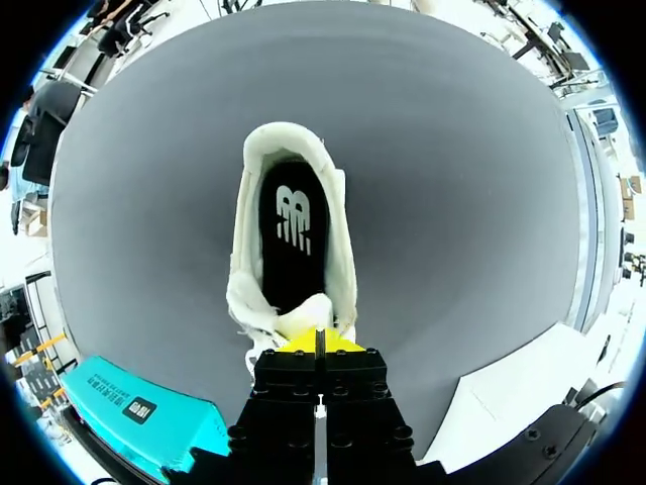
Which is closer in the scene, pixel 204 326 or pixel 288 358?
pixel 288 358

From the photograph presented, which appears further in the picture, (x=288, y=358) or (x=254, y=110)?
(x=254, y=110)

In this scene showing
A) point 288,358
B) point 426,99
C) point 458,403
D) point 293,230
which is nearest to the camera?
point 288,358

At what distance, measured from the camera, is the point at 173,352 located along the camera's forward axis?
0.235 m

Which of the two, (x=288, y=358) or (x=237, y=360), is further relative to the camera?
(x=237, y=360)

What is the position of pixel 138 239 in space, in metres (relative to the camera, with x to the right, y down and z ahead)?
(-0.257, -0.011, 0.219)

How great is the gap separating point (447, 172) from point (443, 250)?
0.095 m

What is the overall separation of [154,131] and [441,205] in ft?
1.314

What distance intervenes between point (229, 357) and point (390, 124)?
35.0cm

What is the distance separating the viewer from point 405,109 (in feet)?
0.677

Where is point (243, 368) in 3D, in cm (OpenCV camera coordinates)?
(-10.3, 15.9, 23.7)

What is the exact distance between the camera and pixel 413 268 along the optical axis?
0.226m

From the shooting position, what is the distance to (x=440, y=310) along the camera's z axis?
23.2 cm

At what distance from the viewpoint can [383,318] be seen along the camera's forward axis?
0.232 meters

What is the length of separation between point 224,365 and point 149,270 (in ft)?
0.545

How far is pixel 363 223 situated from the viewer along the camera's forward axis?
22.1cm

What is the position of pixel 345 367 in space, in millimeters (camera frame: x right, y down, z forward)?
(9, 46, 73)

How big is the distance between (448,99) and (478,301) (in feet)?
0.941

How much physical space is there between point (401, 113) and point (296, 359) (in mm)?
266

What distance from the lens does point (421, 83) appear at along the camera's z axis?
201 millimetres

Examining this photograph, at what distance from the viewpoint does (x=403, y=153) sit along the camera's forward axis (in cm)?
21.3

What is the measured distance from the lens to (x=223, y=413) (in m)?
0.247

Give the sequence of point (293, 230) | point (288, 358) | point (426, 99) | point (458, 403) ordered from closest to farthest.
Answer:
1. point (288, 358)
2. point (293, 230)
3. point (426, 99)
4. point (458, 403)
